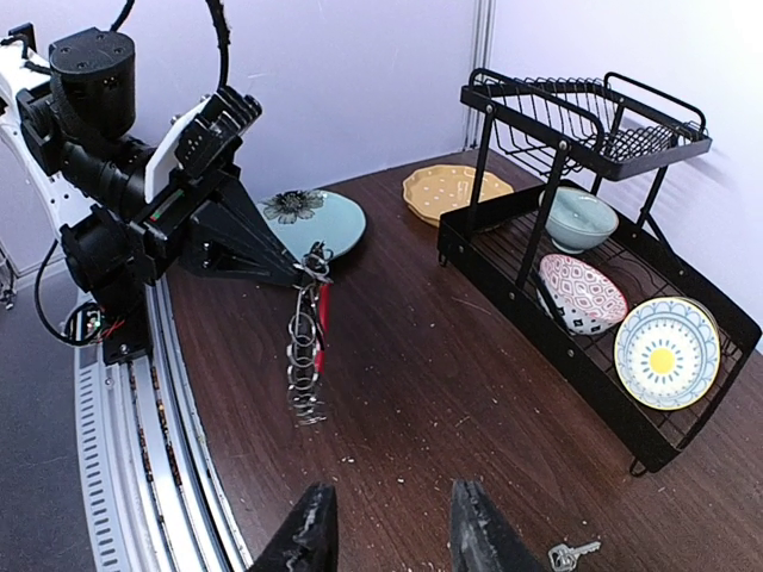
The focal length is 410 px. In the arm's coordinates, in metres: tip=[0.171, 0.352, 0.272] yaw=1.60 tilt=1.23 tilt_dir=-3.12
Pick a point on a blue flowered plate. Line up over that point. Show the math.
Blue flowered plate: pixel (665, 342)
Where the gripper would land: below the picture
Gap right in the picture ≈ 0.324 m
Gap up in the picture ≈ 0.207 m
Picture right, in the arm's axes = (cos(yaw), sin(yaw)) = (cos(1.60), sin(1.60)) = (-0.029, 1.000)
Picture up, in the arm's axes = (-sin(yaw), cos(yaw)) = (-1.000, -0.029)
Move = gap right · picture right + gap up · picture up = 0.324 · (-0.029, 1.000) + 0.207 · (-1.000, -0.029) = (-0.216, 0.318) m
Target = tip + move = (0.171, 0.352) + (-0.216, 0.318) = (-0.045, 0.670) m
Length of the move = √((-0.216)² + 0.318²) = 0.384 m
Lined up already (within 0.02 m)? 0.384 ≥ 0.02, so no
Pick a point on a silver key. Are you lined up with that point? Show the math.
Silver key: pixel (570, 554)
Where the gripper would land: below the picture
Gap right in the picture ≈ 0.163 m
Gap up in the picture ≈ 0.008 m
Picture right, in the arm's axes = (cos(yaw), sin(yaw)) = (cos(1.60), sin(1.60)) = (-0.029, 1.000)
Picture up, in the arm's axes = (-sin(yaw), cos(yaw)) = (-1.000, -0.029)
Move = gap right · picture right + gap up · picture up = 0.163 · (-0.029, 1.000) + 0.008 · (-1.000, -0.029) = (-0.013, 0.163) m
Target = tip + move = (0.171, 0.352) + (-0.013, 0.163) = (0.158, 0.515) m
Length of the move = √((-0.013)² + 0.163²) = 0.164 m
Lined up (within 0.02 m)? 0.164 ≥ 0.02, so no
